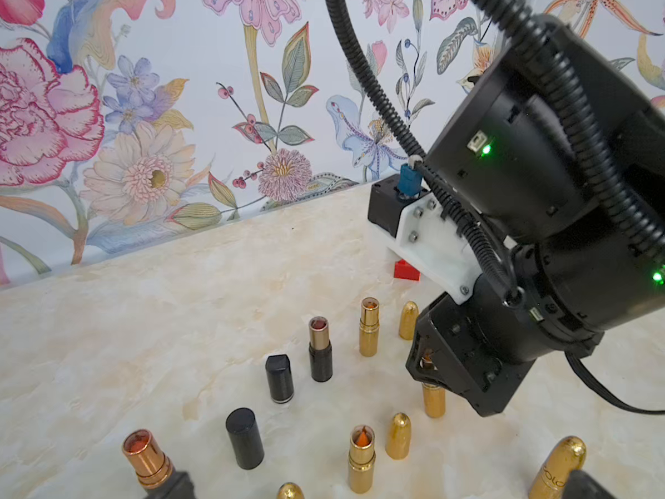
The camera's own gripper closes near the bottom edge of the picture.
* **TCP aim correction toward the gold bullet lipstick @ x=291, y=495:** 0.057 meters left and 0.134 meters down
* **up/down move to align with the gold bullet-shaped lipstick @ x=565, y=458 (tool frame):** 0.116 meters down
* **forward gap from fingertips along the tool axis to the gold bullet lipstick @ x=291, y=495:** 0.094 meters
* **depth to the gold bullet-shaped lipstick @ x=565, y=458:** 0.241 meters
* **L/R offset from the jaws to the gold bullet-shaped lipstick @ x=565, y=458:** 0.119 meters right
